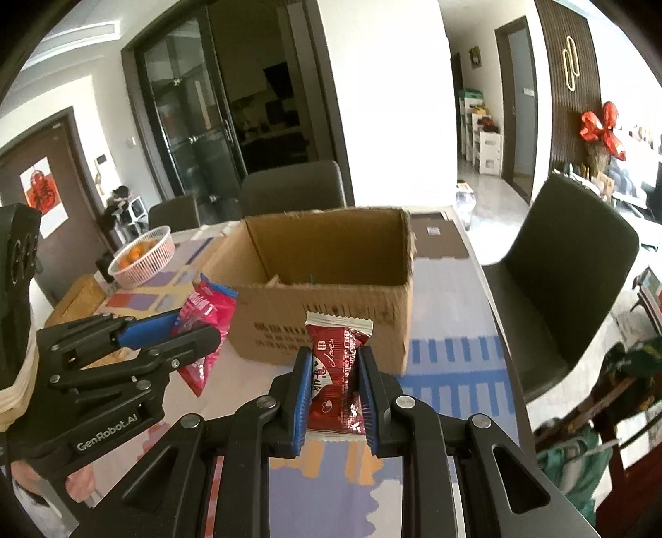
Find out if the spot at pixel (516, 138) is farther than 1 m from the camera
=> Yes
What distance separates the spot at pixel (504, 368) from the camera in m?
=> 0.258 m
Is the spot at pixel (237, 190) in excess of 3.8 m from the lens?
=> No
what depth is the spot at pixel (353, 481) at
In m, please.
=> 0.202 m
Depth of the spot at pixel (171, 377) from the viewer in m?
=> 0.333 m
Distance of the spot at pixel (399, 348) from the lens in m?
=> 0.243 m
